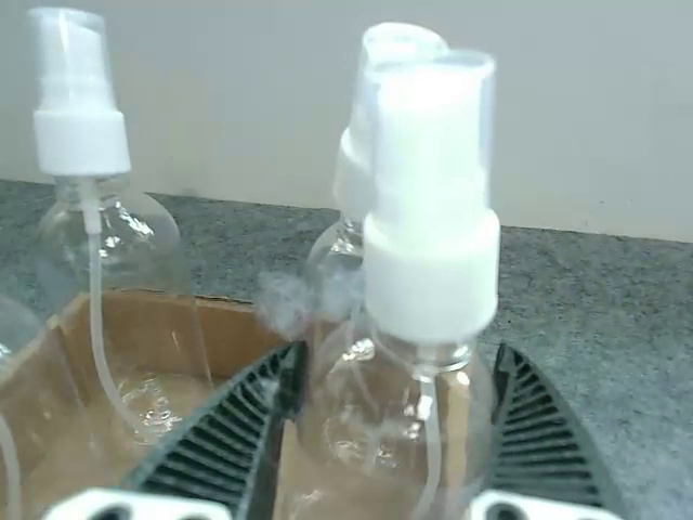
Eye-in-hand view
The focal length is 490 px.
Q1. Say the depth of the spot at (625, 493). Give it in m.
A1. 0.174

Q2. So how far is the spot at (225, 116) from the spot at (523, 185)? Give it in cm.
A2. 20.3

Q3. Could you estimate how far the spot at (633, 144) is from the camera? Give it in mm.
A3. 295

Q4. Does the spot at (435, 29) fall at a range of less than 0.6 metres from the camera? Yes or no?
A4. Yes

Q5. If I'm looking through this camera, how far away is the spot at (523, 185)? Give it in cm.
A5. 32.0

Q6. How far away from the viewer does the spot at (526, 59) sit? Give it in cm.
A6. 27.9

